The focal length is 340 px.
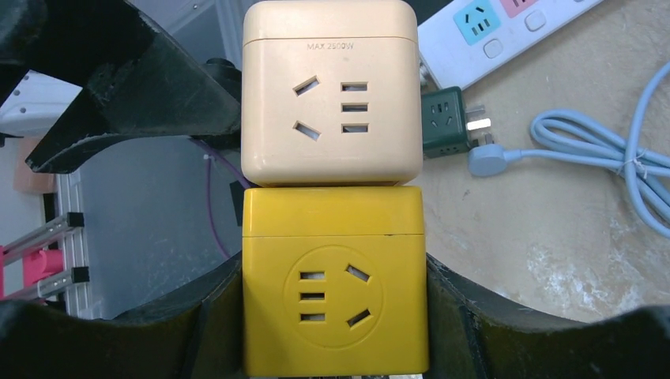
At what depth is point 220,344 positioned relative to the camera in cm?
8.8

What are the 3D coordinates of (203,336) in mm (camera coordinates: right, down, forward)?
(-31, 32, 77)

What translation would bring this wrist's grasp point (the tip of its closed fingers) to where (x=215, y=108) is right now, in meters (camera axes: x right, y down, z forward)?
(-0.057, -0.066, 0.012)

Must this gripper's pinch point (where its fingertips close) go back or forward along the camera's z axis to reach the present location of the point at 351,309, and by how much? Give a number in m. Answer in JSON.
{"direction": "back", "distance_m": 0.047}

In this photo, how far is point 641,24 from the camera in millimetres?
311

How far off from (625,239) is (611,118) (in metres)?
0.112

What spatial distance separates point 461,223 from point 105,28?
1.088 feet

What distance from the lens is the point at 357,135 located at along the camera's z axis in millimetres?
100

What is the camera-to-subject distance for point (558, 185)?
32.7 centimetres

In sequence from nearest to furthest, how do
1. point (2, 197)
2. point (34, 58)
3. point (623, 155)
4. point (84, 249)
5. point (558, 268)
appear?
point (34, 58) < point (623, 155) < point (558, 268) < point (84, 249) < point (2, 197)

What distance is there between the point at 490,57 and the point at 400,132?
0.962 ft

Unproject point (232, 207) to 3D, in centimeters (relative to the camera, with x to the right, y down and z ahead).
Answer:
(-16.0, 1.9, 50.3)

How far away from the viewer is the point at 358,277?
4.05 inches

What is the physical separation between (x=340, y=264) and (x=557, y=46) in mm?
361

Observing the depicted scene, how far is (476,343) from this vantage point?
7.3cm

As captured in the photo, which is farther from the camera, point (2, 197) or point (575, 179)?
point (2, 197)

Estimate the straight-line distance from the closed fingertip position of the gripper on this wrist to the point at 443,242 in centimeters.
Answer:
25.0

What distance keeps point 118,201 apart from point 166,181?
131 mm

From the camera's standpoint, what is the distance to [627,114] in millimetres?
309

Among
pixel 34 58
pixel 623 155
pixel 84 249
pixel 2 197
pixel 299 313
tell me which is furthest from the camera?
pixel 2 197

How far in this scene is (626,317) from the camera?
4.0 centimetres

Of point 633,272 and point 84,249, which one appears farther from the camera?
point 84,249

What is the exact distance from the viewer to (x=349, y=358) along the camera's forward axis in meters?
0.099

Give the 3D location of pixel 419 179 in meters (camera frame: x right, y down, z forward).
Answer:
(0.088, -0.016, 0.387)

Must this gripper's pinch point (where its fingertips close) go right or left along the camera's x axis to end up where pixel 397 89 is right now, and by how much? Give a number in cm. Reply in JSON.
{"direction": "right", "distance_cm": 1.9}

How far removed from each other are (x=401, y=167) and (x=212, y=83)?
10.9 centimetres

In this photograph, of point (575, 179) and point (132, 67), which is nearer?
point (132, 67)
